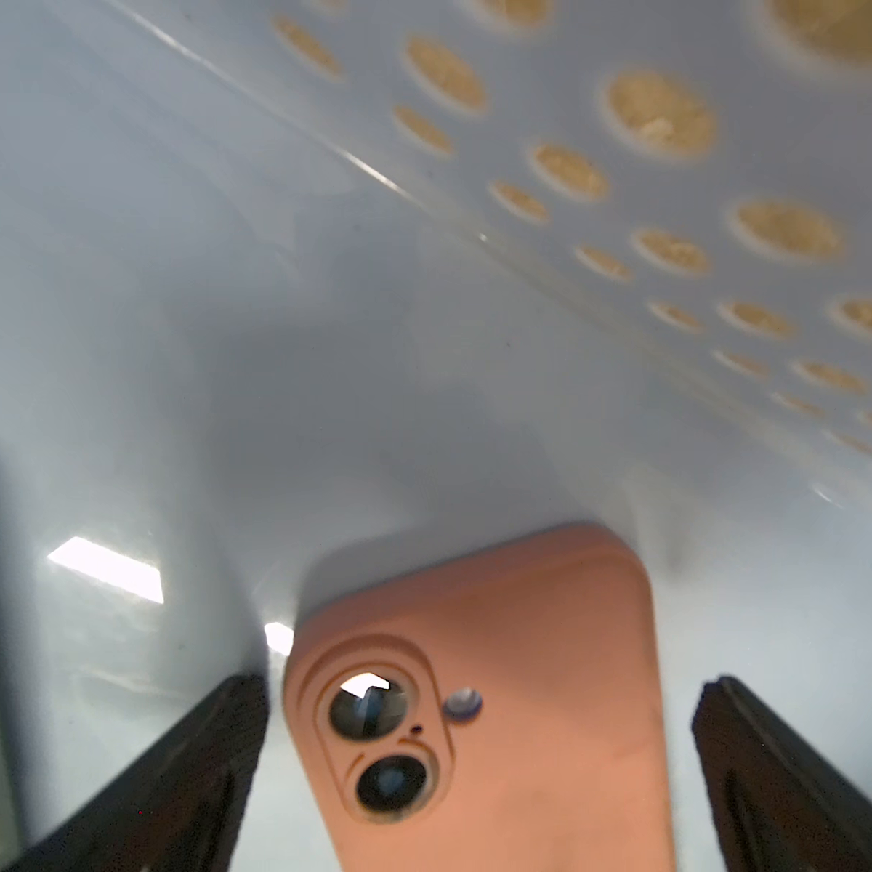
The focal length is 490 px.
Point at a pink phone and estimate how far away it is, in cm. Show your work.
Position in the image: (476, 700)
Endpoints: (289, 725), (659, 695)
Span in the image = sqrt((659 - 289)^2 + (725 - 695)^2) = 371 px
True span ≈ 7.0 cm
Distance from the camera = focal length * true span / span in the image = 490 * 7.0 / 371 = 9.2 cm
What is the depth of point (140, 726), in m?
0.082
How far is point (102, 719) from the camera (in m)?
0.080
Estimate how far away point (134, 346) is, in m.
0.069
